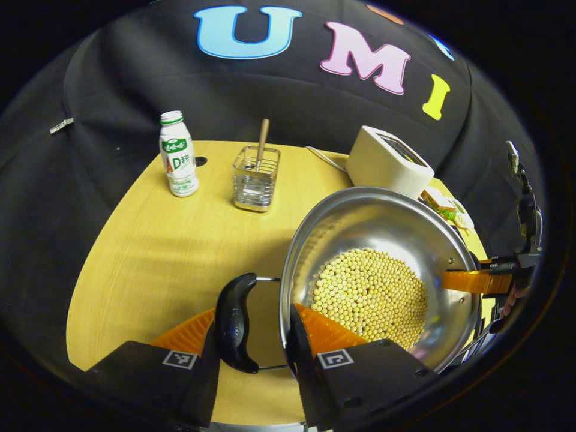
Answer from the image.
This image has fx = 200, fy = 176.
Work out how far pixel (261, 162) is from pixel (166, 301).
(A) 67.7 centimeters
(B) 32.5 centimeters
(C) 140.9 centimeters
(B)
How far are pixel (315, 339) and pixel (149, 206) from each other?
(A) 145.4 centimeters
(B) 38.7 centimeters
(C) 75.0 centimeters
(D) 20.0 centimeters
(B)
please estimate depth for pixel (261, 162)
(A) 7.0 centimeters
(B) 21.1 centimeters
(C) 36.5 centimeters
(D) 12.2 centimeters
(C)
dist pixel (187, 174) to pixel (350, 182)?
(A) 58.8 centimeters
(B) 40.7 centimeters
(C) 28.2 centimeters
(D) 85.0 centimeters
(B)
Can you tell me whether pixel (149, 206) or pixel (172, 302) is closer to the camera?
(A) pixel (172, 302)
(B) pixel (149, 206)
(A)
